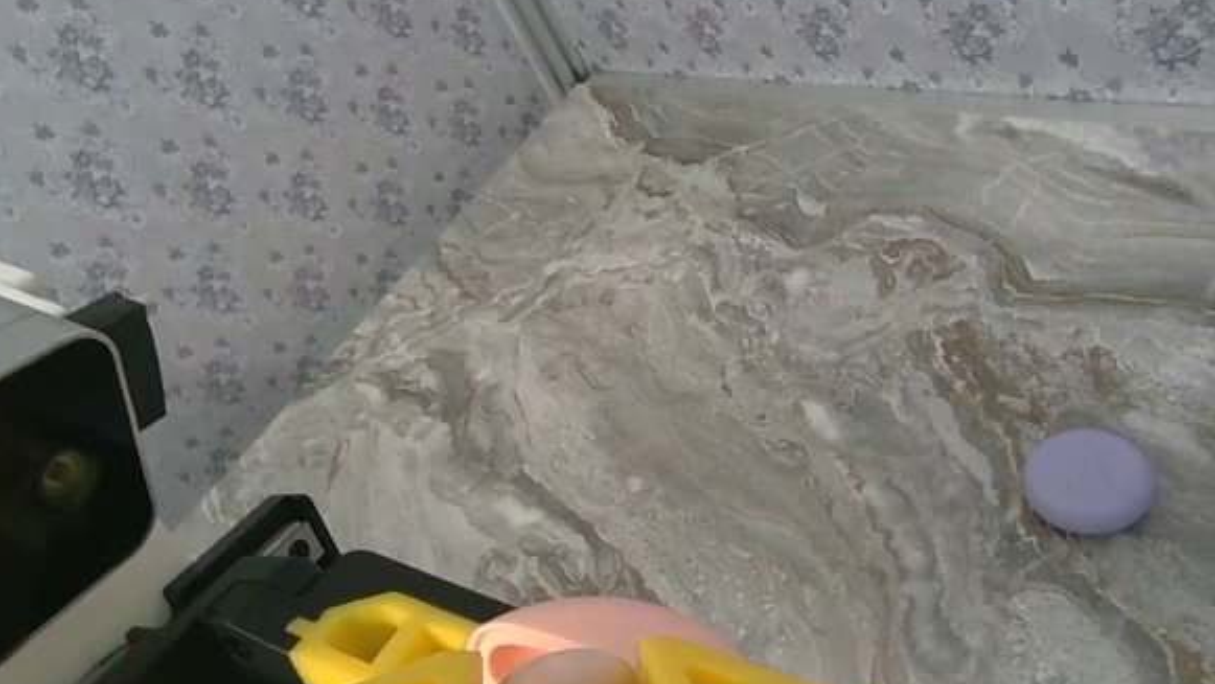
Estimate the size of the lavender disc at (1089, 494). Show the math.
Real span ~ 5.1 cm
Opposite edges: (1089, 427), (1089, 536)
Span in the image = 536 - 427 = 109 px
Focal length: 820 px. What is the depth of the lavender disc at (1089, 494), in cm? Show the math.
Depth = focal length * real span / span in the image = 820 * 5.1 / 109 = 38.4 cm
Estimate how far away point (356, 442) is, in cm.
64.7
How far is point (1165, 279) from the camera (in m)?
0.415
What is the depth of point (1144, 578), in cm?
34.0
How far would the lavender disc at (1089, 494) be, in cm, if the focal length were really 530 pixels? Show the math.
Depth = focal length * real span / span in the image = 530 * 5.1 / 109 = 24.8 cm
